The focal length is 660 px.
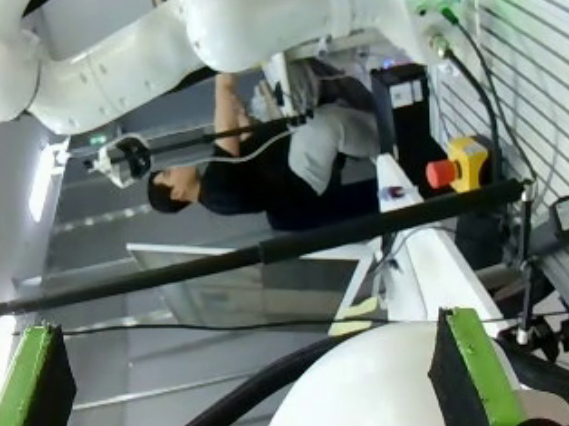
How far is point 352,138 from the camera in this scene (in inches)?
115.24

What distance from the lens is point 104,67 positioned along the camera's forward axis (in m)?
0.832

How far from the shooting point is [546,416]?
107 millimetres

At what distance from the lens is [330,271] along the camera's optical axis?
1.262 metres

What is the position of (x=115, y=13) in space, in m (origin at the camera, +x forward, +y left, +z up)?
(4.976, 1.337, 1.588)

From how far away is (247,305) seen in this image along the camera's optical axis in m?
1.293

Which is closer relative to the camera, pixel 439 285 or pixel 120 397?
pixel 439 285

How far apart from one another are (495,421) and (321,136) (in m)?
2.800

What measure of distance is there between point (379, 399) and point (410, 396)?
0.039 ft

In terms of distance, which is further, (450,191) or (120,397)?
(120,397)

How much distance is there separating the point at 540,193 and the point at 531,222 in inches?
1.84

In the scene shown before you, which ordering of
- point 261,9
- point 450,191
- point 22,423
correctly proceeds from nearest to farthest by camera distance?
point 22,423 → point 261,9 → point 450,191

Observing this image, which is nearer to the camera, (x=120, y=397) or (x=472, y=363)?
(x=472, y=363)

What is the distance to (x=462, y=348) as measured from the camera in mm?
121

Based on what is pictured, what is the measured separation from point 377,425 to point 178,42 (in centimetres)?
69.0

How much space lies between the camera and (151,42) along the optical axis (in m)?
0.830

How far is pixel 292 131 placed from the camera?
2846mm

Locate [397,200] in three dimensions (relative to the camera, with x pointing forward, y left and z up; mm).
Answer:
(1119, -194, 20)

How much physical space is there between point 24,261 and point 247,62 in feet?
11.494

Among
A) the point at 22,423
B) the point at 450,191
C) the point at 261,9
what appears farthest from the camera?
the point at 450,191

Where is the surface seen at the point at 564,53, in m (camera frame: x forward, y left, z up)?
(0.680, -0.316, 0.171)

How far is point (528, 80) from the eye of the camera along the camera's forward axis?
2.567ft

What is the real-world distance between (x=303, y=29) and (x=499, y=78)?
10.94 inches
